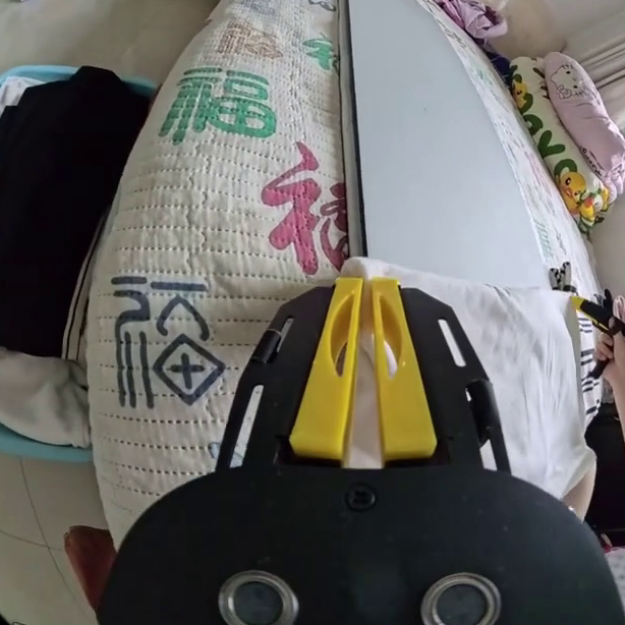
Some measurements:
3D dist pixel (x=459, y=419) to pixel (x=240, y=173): 20.0 centimeters
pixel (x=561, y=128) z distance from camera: 84.4 centimeters
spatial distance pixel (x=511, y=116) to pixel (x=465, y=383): 129.3 centimeters
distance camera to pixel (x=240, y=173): 19.0 centimeters
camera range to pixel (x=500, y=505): 4.2 centimeters
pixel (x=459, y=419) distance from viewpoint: 6.4 centimeters
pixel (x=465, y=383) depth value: 7.1 centimeters
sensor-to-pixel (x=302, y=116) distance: 23.3 centimeters
